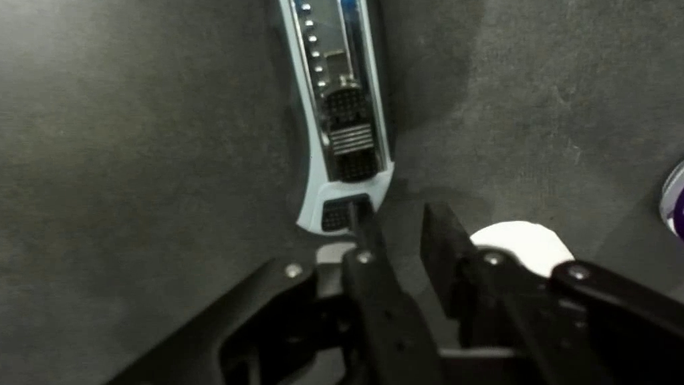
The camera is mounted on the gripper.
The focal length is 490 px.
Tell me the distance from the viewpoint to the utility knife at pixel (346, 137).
Around 17.1 centimetres
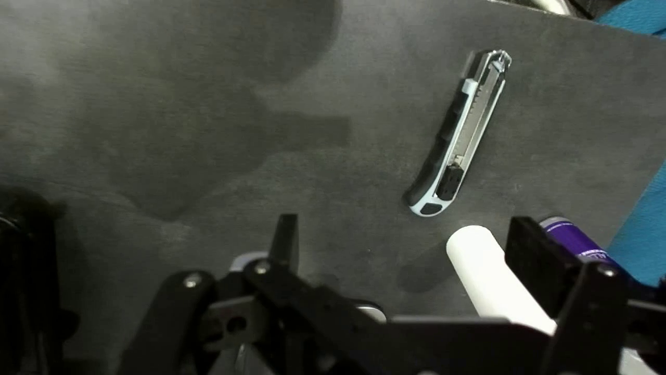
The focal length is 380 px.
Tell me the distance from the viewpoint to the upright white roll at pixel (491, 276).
Around 35.5 centimetres
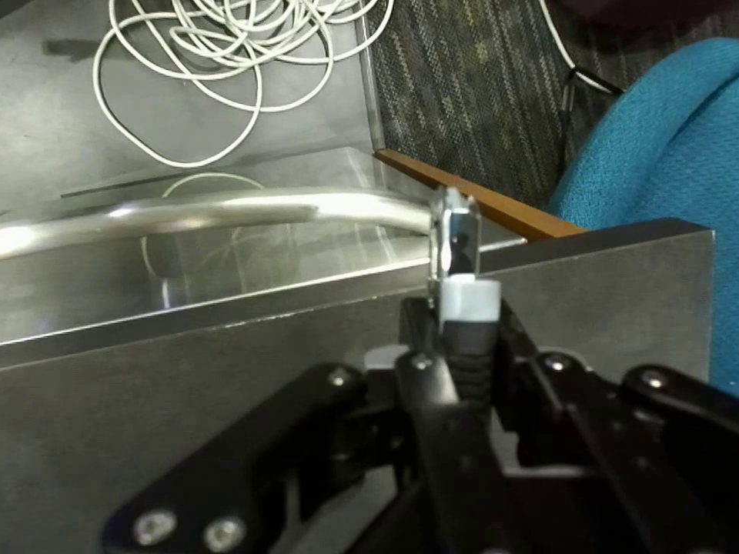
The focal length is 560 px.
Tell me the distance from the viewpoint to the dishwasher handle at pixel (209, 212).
Around 35.4 centimetres
